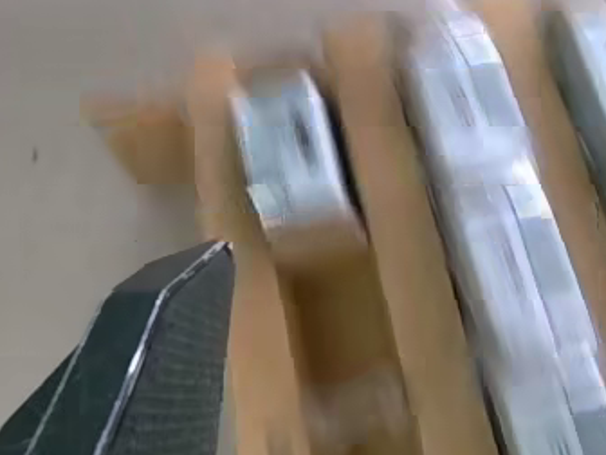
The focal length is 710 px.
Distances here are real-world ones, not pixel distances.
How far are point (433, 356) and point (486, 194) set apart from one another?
0.043m

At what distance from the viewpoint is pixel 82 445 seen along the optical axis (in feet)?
0.203

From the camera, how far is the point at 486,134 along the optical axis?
0.608 feet

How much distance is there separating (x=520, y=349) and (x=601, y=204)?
0.051m

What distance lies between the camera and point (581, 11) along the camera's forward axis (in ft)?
0.653

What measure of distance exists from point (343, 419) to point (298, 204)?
0.057 m

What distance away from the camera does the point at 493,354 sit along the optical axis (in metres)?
0.164

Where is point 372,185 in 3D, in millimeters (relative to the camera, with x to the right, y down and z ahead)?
(19, -12, 194)

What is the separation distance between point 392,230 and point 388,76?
4.8 cm

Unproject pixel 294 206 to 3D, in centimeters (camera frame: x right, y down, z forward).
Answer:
(-0.2, -0.6, 18.9)

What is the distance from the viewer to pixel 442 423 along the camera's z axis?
0.552 feet

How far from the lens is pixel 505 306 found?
167 mm

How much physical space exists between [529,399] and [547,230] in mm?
43

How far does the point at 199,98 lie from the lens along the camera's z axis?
0.211m

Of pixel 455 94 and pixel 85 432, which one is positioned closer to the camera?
pixel 85 432

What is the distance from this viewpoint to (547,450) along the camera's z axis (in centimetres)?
15.5

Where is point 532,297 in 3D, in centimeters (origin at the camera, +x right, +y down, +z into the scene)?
(5.5, 1.7, 16.8)

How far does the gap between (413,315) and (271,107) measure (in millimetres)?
70

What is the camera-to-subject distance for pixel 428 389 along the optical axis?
0.172 m

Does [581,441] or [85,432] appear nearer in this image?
[85,432]
